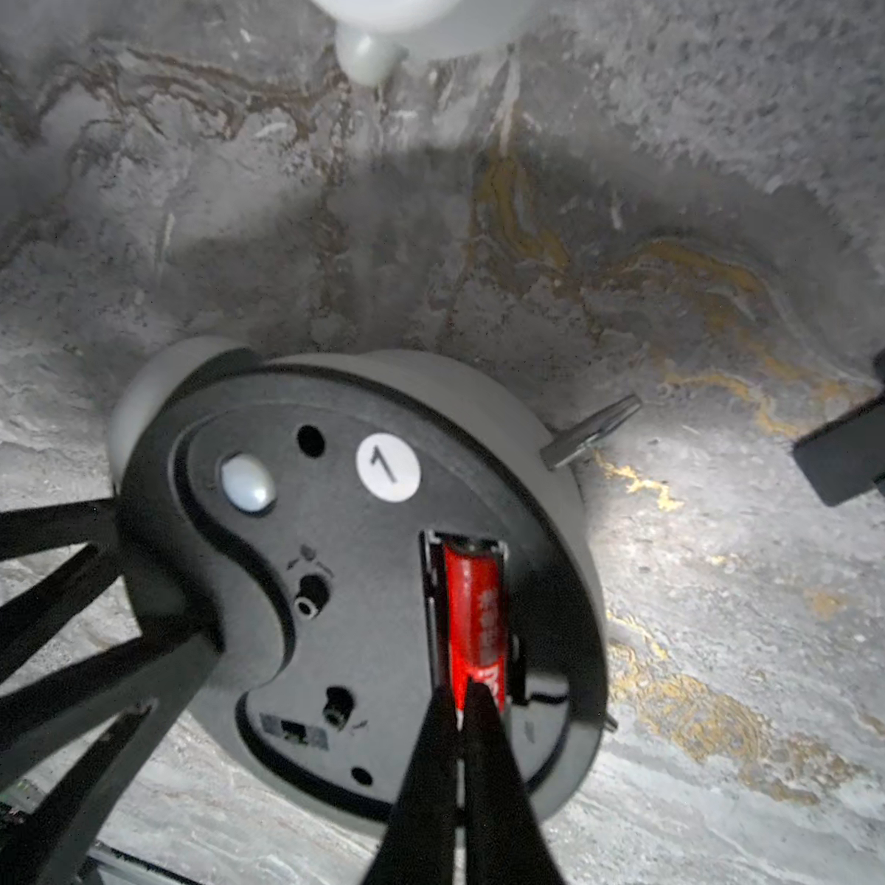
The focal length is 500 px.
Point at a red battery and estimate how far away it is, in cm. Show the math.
Pixel: (470, 563)
Edges: (449, 627), (505, 623)
Span in the image = √((505 − 449)² + (627 − 623)²) = 56 px
Physical span ≈ 1.1 cm
Depth = focal length × physical span / span in the image = 500 × 1.1 / 56 = 9.8 cm
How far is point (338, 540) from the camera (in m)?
0.10
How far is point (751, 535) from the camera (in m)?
0.13
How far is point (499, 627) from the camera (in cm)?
9.5
